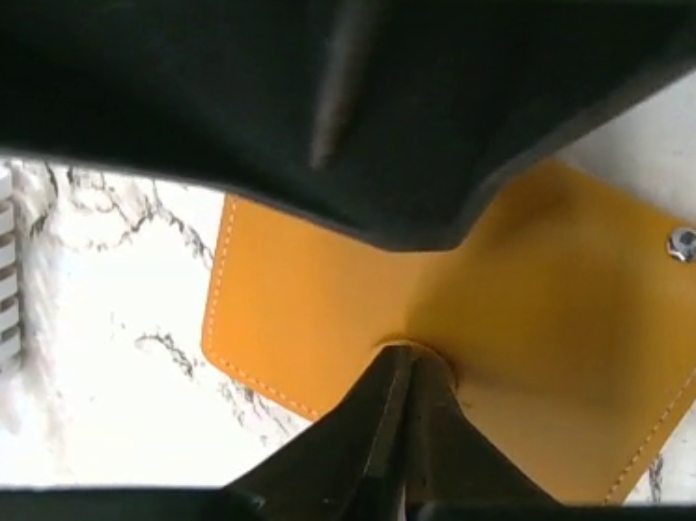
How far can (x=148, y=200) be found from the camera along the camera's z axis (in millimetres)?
190

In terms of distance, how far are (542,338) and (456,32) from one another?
0.089 meters

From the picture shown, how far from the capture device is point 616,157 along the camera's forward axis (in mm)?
138

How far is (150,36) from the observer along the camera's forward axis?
0.214 ft

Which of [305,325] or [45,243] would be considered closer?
[305,325]

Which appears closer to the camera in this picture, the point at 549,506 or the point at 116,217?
the point at 549,506

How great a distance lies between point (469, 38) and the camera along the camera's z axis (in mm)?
67

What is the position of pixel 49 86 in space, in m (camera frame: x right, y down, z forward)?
(-0.026, -0.015, 0.068)

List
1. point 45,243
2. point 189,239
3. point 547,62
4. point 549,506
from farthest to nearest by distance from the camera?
point 45,243, point 189,239, point 547,62, point 549,506

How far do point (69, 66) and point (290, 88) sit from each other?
0.019 metres

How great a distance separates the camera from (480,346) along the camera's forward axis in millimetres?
148

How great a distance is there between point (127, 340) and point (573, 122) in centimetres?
16.8

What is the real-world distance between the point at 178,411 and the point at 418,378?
4.16 inches

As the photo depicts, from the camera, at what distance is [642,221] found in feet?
0.425

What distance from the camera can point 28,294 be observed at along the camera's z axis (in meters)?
0.219

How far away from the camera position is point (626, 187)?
0.139 meters

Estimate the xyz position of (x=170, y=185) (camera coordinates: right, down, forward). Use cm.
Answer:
(-4.3, -1.8, 18.6)

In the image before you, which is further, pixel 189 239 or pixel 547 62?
pixel 189 239

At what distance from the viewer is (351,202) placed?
0.095 meters

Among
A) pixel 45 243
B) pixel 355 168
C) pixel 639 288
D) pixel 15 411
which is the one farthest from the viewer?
pixel 15 411

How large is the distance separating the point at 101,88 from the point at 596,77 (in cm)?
4.5

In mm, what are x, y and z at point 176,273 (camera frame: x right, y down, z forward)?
(-43, 3, 194)

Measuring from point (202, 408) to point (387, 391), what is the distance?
10.1 cm
